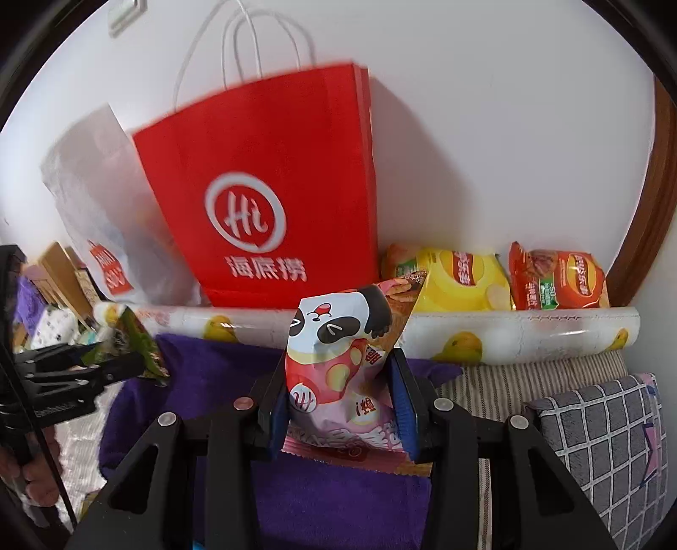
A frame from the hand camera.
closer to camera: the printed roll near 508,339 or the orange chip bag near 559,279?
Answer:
The printed roll.
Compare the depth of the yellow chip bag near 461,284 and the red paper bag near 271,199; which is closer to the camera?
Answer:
The red paper bag.
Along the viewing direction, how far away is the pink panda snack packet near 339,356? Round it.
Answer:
3 inches.
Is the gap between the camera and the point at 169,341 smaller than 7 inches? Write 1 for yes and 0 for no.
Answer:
0
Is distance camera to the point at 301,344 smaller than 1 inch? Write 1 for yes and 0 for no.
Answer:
0
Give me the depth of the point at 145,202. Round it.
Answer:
10 inches.
